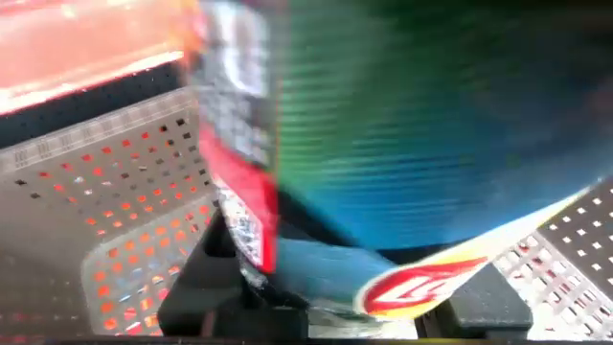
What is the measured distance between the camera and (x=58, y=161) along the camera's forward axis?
0.169m

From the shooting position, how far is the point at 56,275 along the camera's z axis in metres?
0.185

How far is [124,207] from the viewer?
0.206 m

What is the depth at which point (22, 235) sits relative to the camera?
6.64 inches
